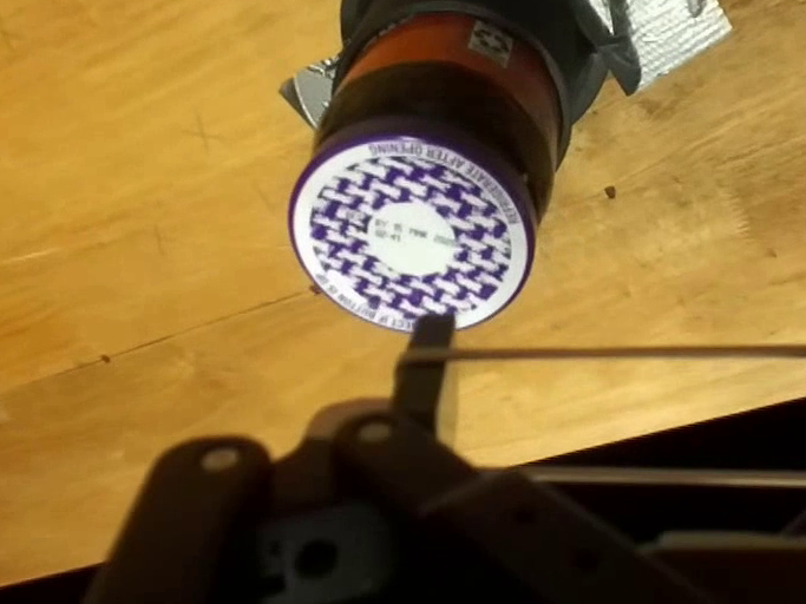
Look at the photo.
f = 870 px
estimated width of the lid at <413, 223> ... 6.3 centimeters
